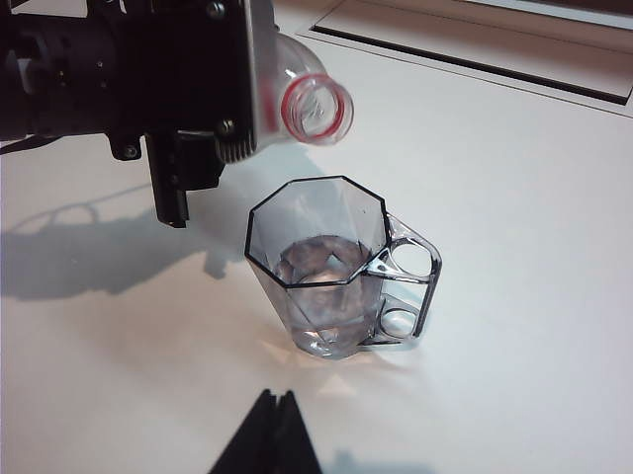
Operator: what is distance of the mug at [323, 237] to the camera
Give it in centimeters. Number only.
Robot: 29.6
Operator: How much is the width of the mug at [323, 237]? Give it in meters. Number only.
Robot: 0.089
